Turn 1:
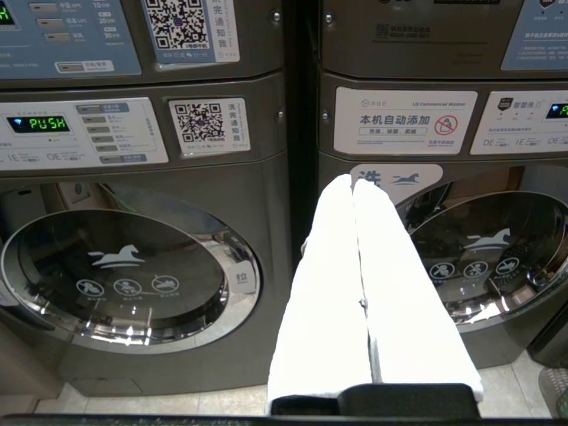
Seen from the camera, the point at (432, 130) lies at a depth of 547 millimetres.
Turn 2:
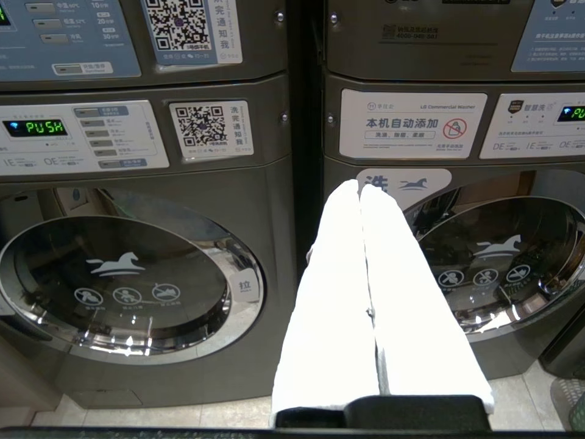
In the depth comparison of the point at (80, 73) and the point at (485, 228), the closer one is the point at (80, 73).
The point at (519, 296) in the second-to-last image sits 891 millimetres from the camera.
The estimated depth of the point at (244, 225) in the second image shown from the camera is 690 millimetres.
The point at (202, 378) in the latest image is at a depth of 1075 millimetres.
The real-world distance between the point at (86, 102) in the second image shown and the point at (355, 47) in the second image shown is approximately 333 millimetres.
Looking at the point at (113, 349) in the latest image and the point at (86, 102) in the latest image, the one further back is the point at (113, 349) in the latest image.
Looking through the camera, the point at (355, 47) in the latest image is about 475 millimetres away.
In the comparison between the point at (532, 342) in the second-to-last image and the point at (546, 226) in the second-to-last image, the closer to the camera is the point at (546, 226) in the second-to-last image.
